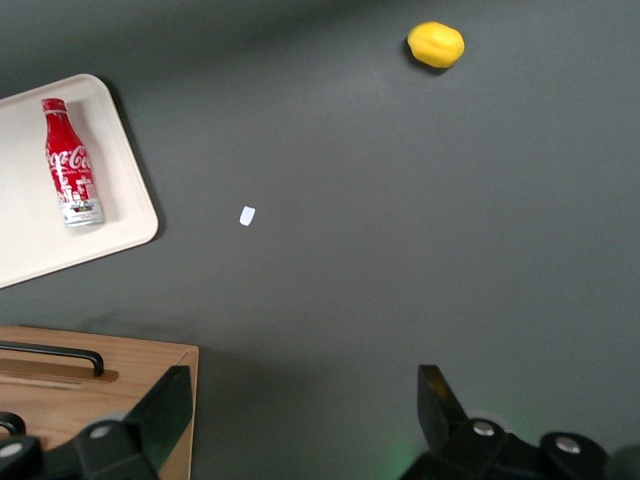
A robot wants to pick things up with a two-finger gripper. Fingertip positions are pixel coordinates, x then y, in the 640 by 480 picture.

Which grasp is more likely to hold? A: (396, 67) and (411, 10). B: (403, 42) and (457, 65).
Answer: B

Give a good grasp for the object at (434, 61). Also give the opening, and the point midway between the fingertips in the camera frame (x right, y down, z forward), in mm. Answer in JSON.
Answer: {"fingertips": [[416, 71], [443, 21]], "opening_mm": 82, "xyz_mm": [160, -294, 581]}

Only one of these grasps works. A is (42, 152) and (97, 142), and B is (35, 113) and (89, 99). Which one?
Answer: A

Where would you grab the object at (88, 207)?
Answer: [[49, 180], [104, 167]]

